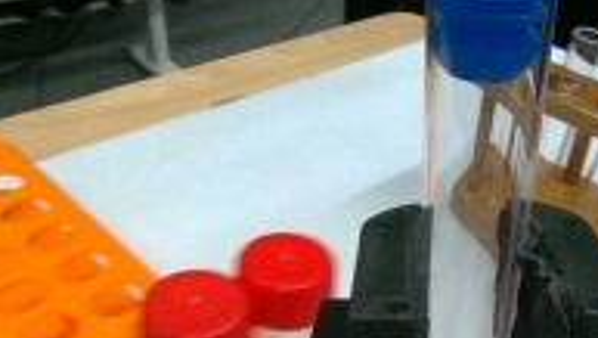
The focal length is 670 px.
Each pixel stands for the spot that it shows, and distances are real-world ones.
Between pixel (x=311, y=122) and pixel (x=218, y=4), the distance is 199.8 cm.
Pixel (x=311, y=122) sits 43.8 cm from the camera.
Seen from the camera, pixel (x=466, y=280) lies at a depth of 7.5 cm.
